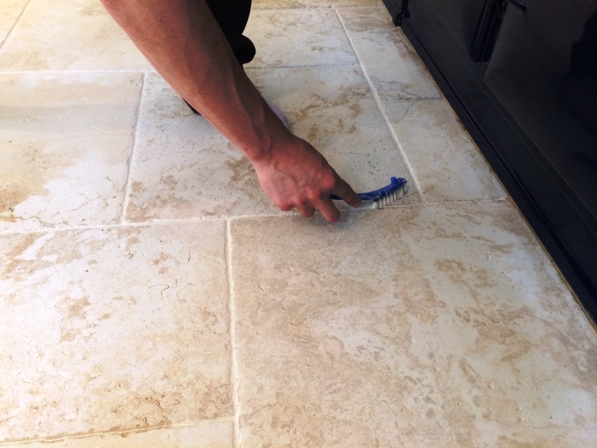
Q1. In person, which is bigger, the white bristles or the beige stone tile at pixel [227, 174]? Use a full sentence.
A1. Between the white bristles and the beige stone tile at pixel [227, 174], the physically larger object is the beige stone tile.

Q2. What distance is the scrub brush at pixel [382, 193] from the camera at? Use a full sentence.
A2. The depth at the scrub brush at pixel [382, 193] is 99.3 cm.

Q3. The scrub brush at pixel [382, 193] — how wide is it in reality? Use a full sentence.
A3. Width-wise, the scrub brush at pixel [382, 193] comes in at 2.4 cm.

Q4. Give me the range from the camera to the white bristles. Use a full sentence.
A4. The picture puts the white bristles at a depth of 99.7 cm.

